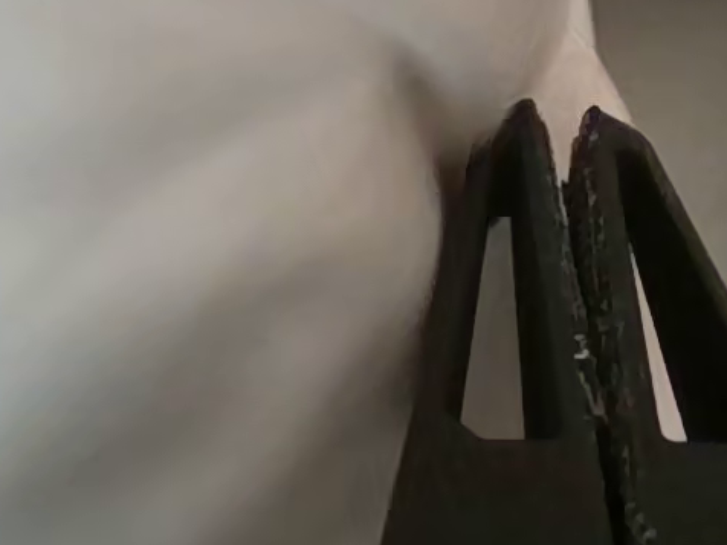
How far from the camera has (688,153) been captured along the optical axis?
2.110 feet

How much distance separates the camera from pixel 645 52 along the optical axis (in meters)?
0.636

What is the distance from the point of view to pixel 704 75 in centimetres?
62.9

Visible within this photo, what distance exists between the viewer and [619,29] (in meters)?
0.634
